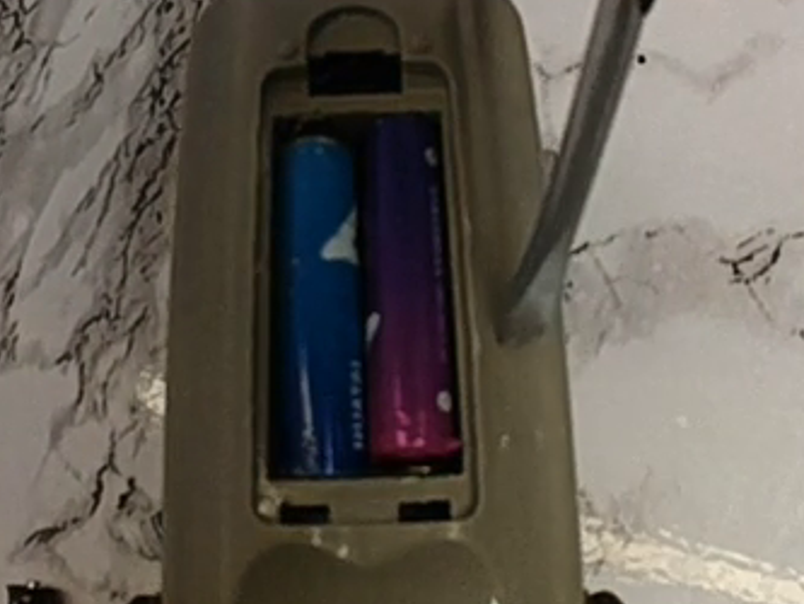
A ruler laid along the blue battery near (317,339) would read about 4.1 centimetres.
From the viewpoint of this photo, the blue battery near (317,339) is 9.1 centimetres away.
Seen from the camera, the purple battery near (414,426) lies at a depth of 8.6 centimetres.
